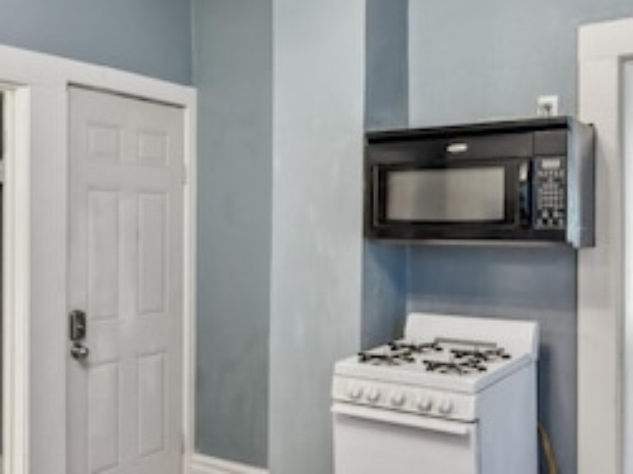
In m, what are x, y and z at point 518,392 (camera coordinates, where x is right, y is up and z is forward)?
(0.71, -0.56, 2.72)

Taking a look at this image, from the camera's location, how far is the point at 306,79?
3.21m

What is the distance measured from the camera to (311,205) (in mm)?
3198

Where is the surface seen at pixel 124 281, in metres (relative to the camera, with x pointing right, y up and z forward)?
(-0.94, -0.22, 3.56)

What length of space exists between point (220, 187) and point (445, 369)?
1763 mm

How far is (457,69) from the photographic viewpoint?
317cm

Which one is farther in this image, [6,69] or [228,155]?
[228,155]

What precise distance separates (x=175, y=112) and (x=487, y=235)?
1.90 meters

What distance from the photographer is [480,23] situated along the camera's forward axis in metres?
3.12

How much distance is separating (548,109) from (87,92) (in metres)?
1.97

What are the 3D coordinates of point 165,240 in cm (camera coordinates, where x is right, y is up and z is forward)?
(-79, -2, 381)

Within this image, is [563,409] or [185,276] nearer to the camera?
[563,409]

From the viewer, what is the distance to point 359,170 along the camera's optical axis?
10.0 feet

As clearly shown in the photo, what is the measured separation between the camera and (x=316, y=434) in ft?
10.4

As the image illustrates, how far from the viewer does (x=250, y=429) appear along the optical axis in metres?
3.77

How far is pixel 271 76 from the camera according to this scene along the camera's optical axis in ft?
12.1

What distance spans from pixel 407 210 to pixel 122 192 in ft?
4.76

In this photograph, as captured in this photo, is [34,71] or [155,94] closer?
[34,71]

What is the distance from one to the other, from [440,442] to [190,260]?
193 cm

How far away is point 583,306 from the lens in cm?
285

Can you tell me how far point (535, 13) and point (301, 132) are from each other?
104 centimetres
